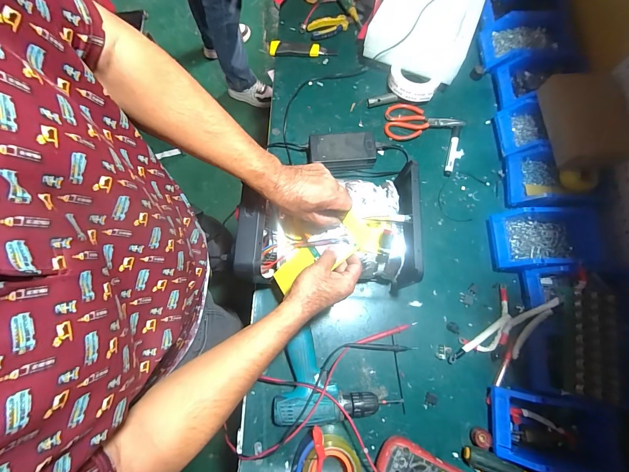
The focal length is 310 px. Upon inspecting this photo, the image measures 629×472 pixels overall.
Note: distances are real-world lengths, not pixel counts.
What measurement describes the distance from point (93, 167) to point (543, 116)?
0.840m

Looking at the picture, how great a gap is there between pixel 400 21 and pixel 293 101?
30.7 centimetres

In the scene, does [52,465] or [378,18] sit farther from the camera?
[378,18]

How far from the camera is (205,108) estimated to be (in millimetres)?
361

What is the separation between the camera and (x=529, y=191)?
66.4cm

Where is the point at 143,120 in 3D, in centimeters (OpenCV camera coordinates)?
(-19.0, -12.8, 34.2)

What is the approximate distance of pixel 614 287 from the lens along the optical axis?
0.546 m

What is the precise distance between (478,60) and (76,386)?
0.983 m

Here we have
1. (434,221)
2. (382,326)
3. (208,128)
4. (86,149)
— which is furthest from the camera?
(434,221)

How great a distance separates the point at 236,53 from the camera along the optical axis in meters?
1.343

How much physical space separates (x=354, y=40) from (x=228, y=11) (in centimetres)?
66.9

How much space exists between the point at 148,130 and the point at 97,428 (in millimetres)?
294

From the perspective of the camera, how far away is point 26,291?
17.3 cm

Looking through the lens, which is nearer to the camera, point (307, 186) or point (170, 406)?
point (170, 406)

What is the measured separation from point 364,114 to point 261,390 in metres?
0.656

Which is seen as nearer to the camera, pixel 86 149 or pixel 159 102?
pixel 86 149

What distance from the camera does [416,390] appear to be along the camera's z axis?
1.956 ft

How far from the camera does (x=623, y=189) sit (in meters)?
0.614

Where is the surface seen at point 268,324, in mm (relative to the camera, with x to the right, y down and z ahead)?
(-60, 117, 407)

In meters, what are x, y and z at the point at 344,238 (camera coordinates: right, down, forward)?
(0.049, 0.004, 0.494)

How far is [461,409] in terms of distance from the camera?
0.589 m

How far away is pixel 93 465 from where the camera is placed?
24.9 centimetres

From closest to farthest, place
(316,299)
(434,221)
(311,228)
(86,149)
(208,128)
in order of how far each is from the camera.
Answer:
(86,149)
(208,128)
(316,299)
(311,228)
(434,221)
